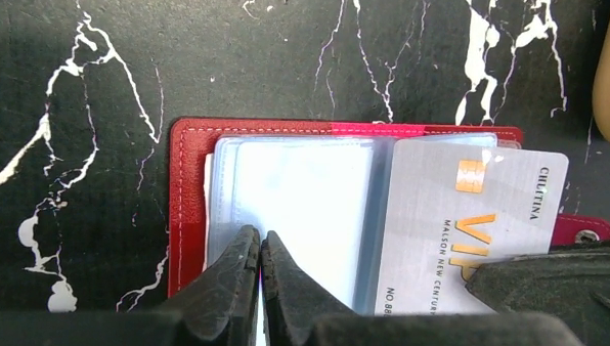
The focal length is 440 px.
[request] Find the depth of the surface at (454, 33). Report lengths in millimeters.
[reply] I'd say 182 millimeters.
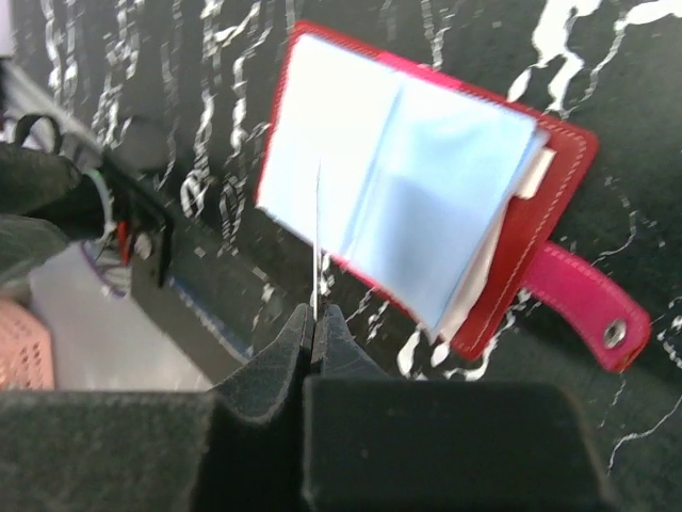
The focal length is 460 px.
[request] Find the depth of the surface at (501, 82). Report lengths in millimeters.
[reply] I'd say 177 millimeters.
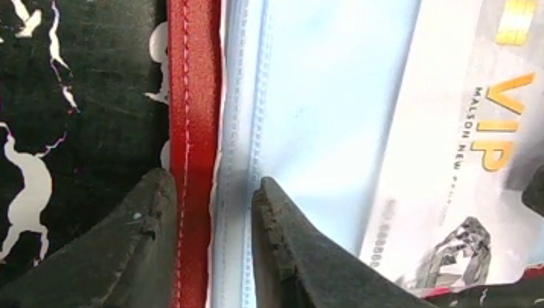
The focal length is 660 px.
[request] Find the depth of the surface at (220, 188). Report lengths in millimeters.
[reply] I'd say 151 millimeters.
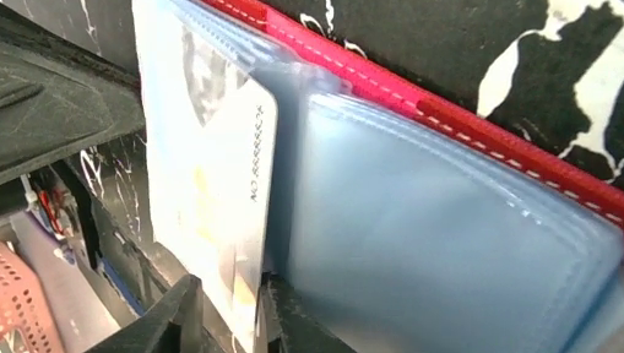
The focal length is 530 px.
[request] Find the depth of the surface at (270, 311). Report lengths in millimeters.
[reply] I'd say 115 millimeters.
